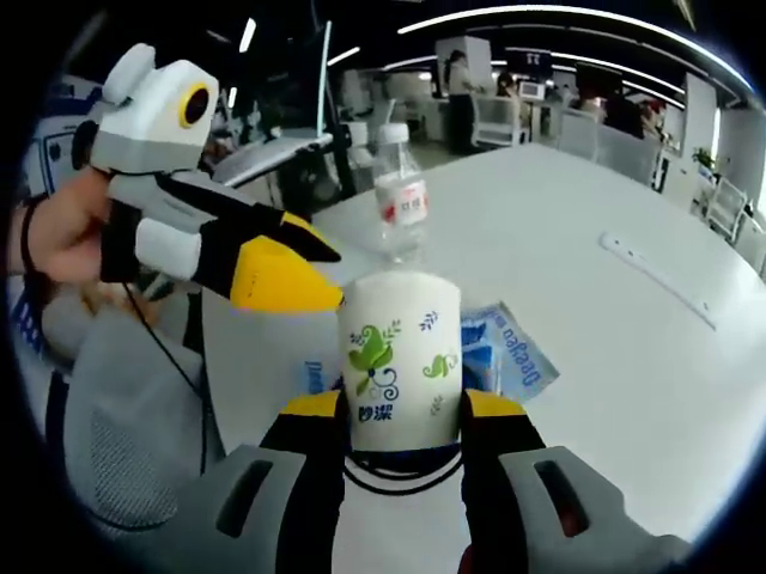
the bottle @ x=400, y=184 grasp width (centimetres): 5.7
direct distance the bottle @ x=400, y=184–the paper cup @ x=397, y=316 (centimetres): 19.0
range to the paper cup @ x=397, y=316 (centimetres): 11.1
